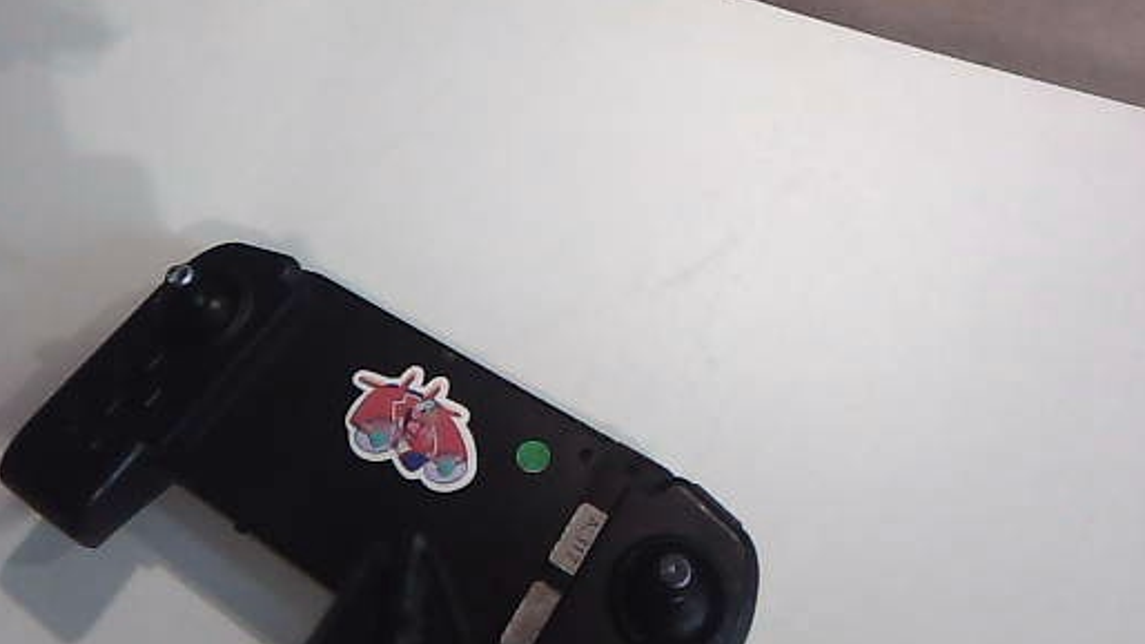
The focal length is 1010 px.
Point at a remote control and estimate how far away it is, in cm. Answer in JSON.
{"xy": [257, 386], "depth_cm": 32.5}
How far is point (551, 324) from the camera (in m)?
0.352
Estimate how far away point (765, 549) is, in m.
0.303
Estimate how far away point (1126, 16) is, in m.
1.115
